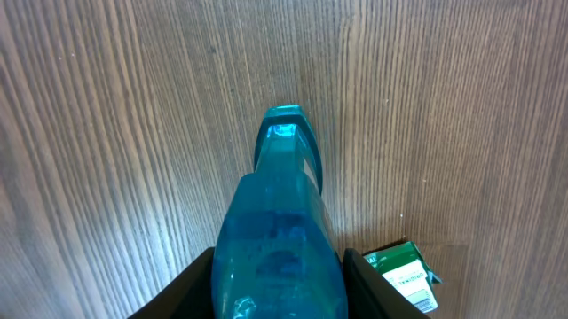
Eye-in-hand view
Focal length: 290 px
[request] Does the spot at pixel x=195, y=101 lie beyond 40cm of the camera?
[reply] no
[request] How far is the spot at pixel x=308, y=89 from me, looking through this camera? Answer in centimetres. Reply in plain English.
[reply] The depth of the spot at pixel x=308, y=89 is 18.2cm.
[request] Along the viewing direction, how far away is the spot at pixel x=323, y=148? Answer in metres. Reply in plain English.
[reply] Looking through the camera, the spot at pixel x=323, y=148 is about 0.197m away.
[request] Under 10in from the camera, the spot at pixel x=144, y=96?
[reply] yes
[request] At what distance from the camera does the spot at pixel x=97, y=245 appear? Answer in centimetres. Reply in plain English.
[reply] The estimated depth of the spot at pixel x=97, y=245 from the camera is 24.0cm.
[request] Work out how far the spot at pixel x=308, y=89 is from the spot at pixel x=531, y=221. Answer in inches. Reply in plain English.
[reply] The distance separating the spot at pixel x=308, y=89 and the spot at pixel x=531, y=221 is roughly 7.6in.
